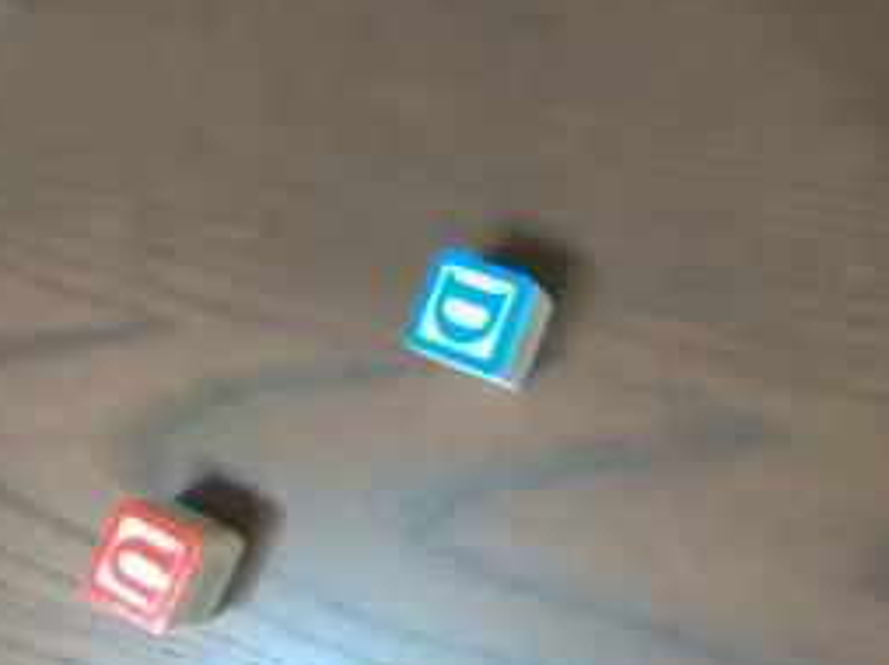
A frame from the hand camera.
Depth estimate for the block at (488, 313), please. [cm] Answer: 32
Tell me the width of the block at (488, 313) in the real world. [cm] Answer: 4
